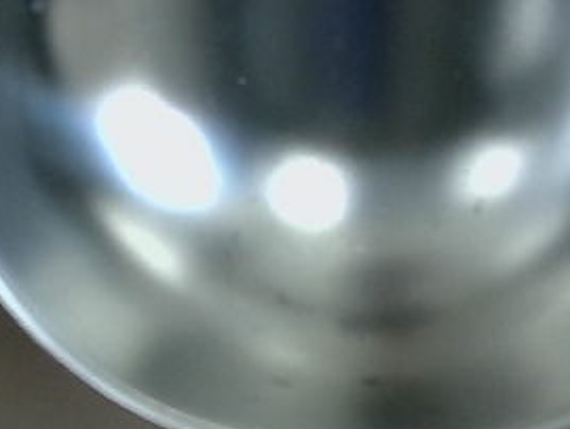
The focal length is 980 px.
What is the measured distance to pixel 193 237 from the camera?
121 mm

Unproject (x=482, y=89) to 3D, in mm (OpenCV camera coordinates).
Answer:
(24, -15, 125)

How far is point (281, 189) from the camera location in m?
0.12

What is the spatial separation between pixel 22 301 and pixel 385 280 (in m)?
0.04

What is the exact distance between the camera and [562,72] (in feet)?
0.41

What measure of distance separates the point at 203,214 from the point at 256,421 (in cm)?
2.8

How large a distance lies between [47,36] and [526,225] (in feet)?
0.21

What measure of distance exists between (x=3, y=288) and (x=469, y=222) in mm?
57

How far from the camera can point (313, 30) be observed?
0.13 metres

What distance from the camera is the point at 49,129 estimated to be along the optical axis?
119 millimetres

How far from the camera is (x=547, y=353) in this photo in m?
0.11

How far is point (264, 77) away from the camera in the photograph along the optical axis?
12.6 cm

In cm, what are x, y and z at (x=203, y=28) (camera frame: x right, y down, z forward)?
(-1.0, -2.4, 12.6)

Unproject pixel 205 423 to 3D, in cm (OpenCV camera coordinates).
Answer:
(-0.9, 2.3, 10.6)

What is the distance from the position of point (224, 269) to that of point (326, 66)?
2.9 cm

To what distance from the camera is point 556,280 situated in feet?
0.39

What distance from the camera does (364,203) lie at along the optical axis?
12.3 cm
